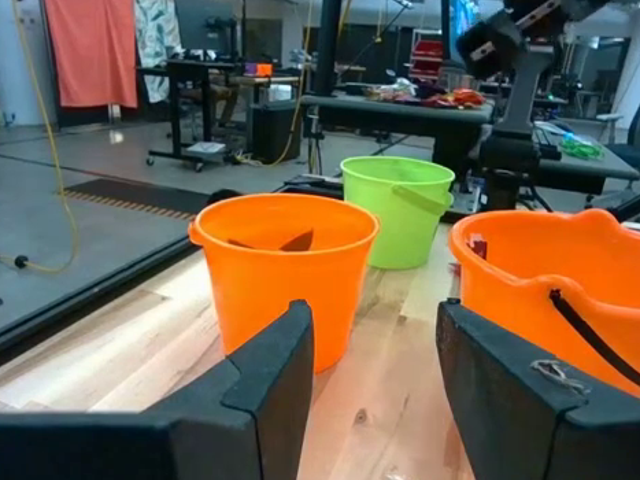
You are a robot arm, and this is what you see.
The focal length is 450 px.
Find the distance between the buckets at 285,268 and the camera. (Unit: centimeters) 30.1 cm
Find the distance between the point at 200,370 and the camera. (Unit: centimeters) 35.8 cm
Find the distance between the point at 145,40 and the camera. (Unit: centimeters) 574.9 cm
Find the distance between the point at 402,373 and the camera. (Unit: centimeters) 36.5 cm
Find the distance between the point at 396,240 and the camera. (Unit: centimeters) 54.1 cm
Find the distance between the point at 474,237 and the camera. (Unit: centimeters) 33.2 cm
